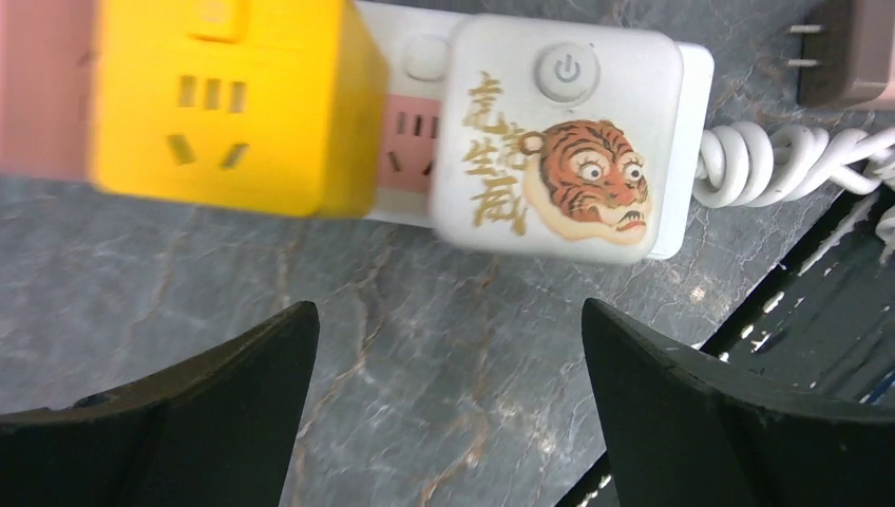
If a robot misplaced the yellow cube adapter at pixel 244,81 onto the long white power strip at pixel 412,31's location, which direction in the image fixes it, right or left?
a) left b) right
Answer: a)
If a tool sweeps the long white power strip at pixel 412,31 rightward in the camera image, does the long white power strip at pixel 412,31 get closer to the yellow cube adapter at pixel 244,81?
a) yes b) no
Answer: b)
